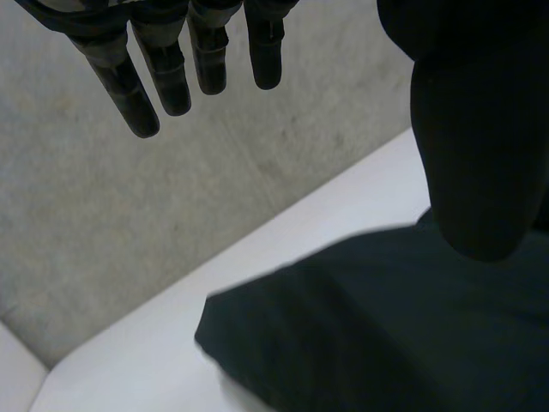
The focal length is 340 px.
The spot at (250, 112) has a depth from the camera of 725 mm.
Looking at the spot at (61, 186) and the spot at (364, 149), the camera sits closer to the spot at (61, 186).
From the viewpoint of this photo, the spot at (382, 52) is 801 mm away.
The camera is separated from the spot at (282, 89) by 740 mm.
